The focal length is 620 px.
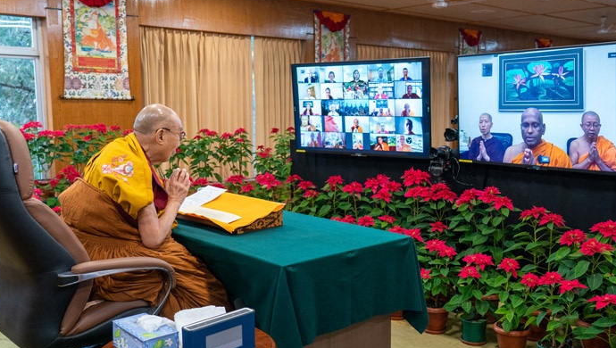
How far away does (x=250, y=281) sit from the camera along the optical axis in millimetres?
2147

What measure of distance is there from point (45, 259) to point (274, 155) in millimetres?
3555

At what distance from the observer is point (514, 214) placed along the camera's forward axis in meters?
3.51

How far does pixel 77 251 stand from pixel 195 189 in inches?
106

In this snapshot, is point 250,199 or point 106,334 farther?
point 250,199

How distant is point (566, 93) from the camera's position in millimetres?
3124

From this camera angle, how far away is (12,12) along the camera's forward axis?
541 centimetres

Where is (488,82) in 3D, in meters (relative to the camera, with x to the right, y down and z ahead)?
(1.01, -0.51, 3.48)

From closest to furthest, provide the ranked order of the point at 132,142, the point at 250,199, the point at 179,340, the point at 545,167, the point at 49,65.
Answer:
the point at 179,340 < the point at 132,142 < the point at 250,199 < the point at 545,167 < the point at 49,65

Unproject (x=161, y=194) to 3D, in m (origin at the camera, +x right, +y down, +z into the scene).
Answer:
(-0.57, 0.08, 2.43)

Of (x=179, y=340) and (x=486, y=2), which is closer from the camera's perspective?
(x=179, y=340)

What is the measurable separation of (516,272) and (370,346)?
115 cm

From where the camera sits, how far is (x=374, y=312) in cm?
231

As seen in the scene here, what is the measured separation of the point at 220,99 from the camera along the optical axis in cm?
709

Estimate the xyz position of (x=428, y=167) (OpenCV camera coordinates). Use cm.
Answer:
(76, -4, 392)

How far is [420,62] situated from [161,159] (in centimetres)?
199

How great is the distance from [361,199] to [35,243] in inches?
95.5

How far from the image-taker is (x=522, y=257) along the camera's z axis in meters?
3.19

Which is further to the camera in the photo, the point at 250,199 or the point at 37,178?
the point at 37,178

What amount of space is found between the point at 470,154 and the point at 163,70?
3.92 metres

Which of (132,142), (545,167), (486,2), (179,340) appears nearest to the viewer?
(179,340)

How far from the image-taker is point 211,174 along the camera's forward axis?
16.2 ft

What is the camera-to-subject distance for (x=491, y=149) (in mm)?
3543
